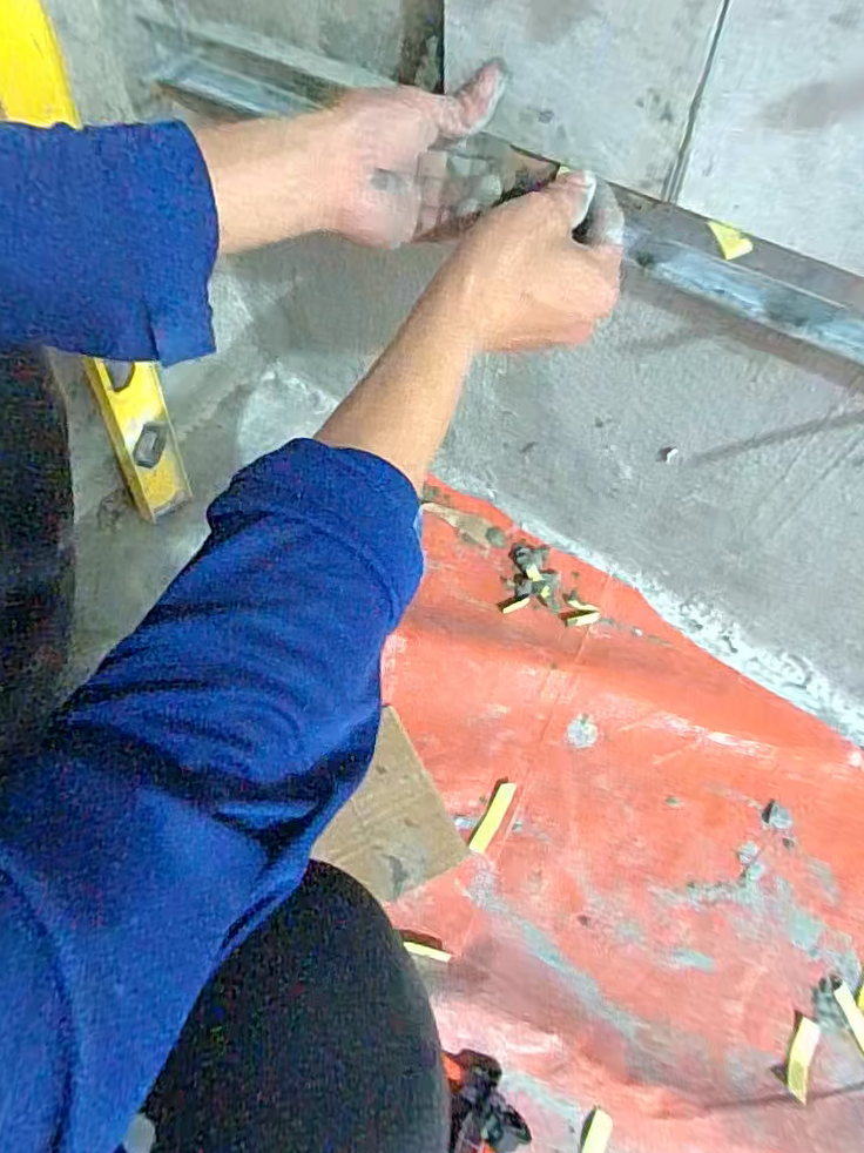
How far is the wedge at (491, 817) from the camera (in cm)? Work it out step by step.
Endpoints: (511, 781), (474, 853)
True span ≈ 6.7 cm
Apparent span = √((511 - 474)² + (853 - 781)²) = 81 px
Focal length ≈ 680 px
Distance = focal length · true span / apparent span = 680 · 6.7 / 81 = 56.2 cm
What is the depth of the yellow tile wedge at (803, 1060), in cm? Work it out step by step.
Endpoints: (809, 1018), (792, 1097)
True span ≈ 5.6 cm
Apparent span = √((809 - 792)² + (1097 - 1018)²) = 81 px
Distance = focal length · true span / apparent span = 680 · 5.6 / 81 = 47.0 cm
